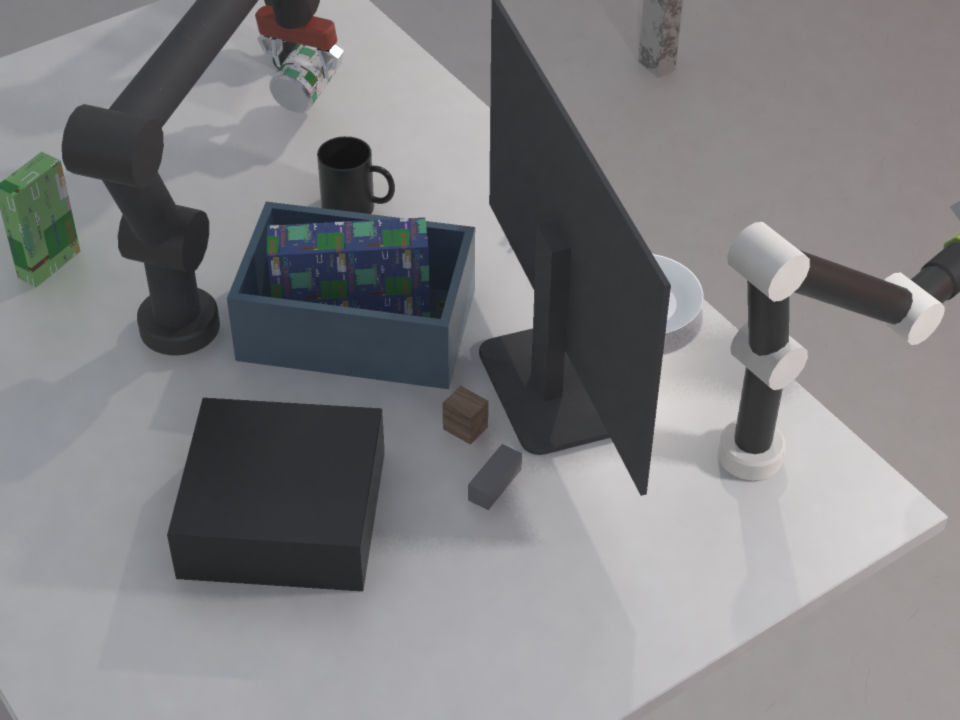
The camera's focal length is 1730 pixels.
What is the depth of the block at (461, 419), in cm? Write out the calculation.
True size ≈ 6.2 cm
Edges: (454, 434), (476, 394)
Apparent size = √((476 - 454)² + (434 - 394)²) = 46 px
Distance from the camera = focal length × true size / apparent size = 1730 × 6.2 / 46 = 233.2 cm
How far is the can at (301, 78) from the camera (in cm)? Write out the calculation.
True size ≈ 9.4 cm
Edges: (282, 106), (317, 56)
Apparent size = √((317 - 282)² + (106 - 56)²) = 61 px
Distance from the camera = focal length × true size / apparent size = 1730 × 9.4 / 61 = 266.6 cm
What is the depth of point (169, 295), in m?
2.33
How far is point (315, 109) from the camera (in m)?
2.77
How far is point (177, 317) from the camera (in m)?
2.36
